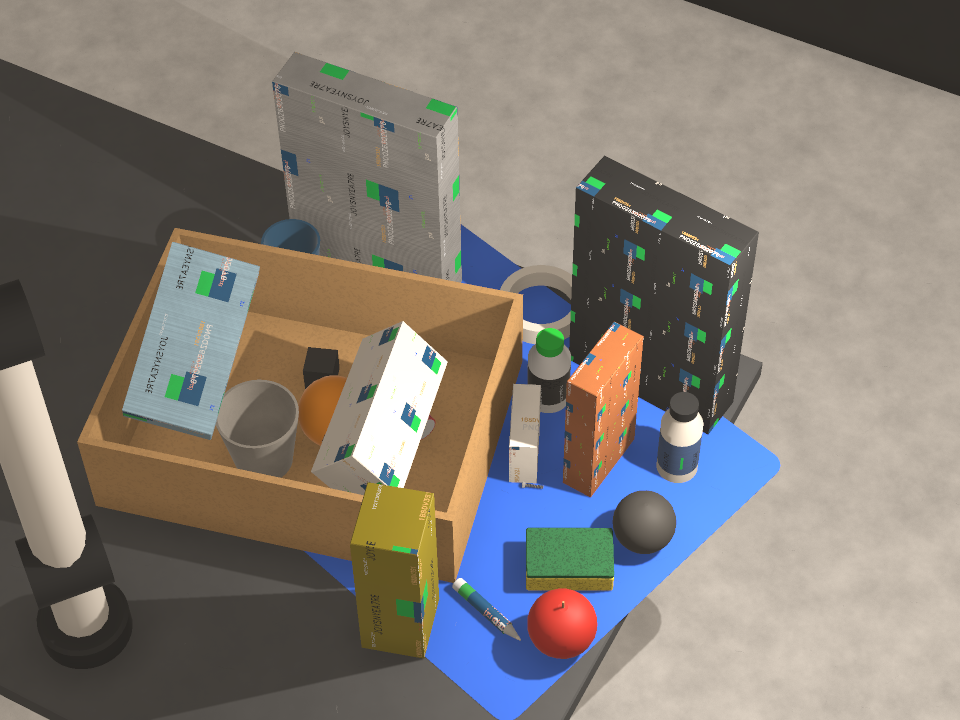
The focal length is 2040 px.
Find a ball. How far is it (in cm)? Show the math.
Position in the image: (644, 522)
Opposite edges: (613, 522), (676, 522)
Span in pixels = 676 - 613 = 63 px
Actual span ≈ 6.5 cm
Depth = focal length * actual span / span in pixels = 2040 * 6.5 / 63 = 210.5 cm
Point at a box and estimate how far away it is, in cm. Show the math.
Position in the image: (524, 433)
Opposite edges: (521, 482), (527, 384)
Span in pixels = sqrt((527 - 521)^2 + (482 - 384)^2) = 98 px
Actual span ≈ 10.6 cm
Depth = focal length * actual span / span in pixels = 2040 * 10.6 / 98 = 220.7 cm
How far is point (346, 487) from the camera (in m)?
2.110
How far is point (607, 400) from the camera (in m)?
2.087
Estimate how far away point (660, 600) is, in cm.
287.5
